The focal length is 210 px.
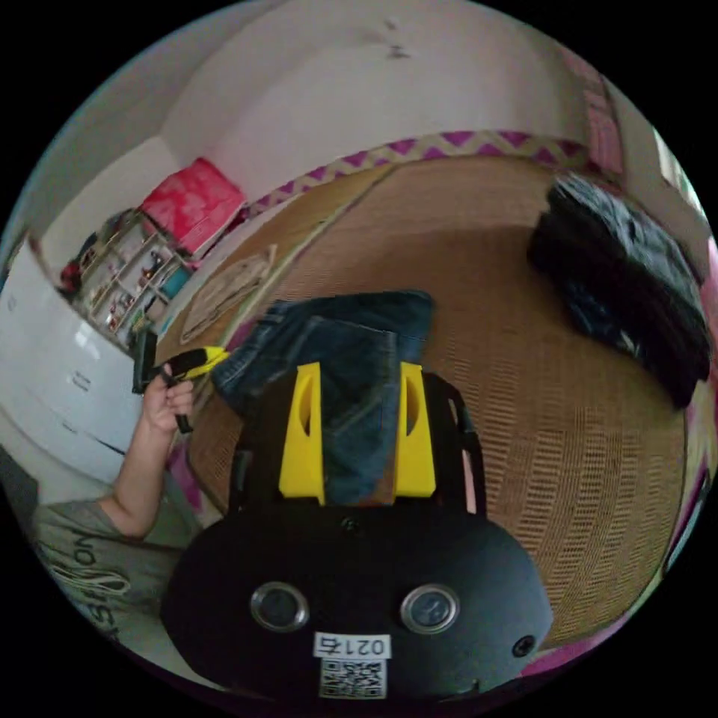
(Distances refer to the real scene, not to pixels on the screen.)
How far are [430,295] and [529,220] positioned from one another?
0.43 metres

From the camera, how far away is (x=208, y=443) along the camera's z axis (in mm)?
401

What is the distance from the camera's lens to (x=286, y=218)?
1202 mm

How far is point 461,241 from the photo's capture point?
1.445 feet

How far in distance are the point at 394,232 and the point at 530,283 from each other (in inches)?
16.46

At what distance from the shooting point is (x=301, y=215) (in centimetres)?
106.7

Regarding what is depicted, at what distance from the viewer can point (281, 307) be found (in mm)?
525

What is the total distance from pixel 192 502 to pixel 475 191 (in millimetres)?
1339

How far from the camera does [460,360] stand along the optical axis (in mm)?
291

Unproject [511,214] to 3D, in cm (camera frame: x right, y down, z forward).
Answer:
(43.5, -44.5, 43.8)

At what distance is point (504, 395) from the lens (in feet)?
0.79

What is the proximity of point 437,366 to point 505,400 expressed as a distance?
0.351 ft

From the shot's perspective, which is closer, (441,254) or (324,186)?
(441,254)

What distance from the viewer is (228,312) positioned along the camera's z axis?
678 millimetres

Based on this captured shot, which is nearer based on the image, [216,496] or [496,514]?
[496,514]

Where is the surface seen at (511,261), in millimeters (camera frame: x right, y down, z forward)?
(308, -218, 350)

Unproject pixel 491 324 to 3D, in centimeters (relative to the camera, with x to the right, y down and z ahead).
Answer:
(20.2, -6.5, 29.8)

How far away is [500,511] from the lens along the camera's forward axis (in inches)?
6.84

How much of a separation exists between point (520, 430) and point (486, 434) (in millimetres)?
44

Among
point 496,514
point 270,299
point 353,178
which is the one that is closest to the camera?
point 496,514

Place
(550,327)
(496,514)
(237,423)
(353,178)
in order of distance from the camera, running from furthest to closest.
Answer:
(353,178) > (237,423) > (550,327) > (496,514)

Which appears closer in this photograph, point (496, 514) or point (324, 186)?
point (496, 514)

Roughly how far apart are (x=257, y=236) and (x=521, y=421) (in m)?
1.74
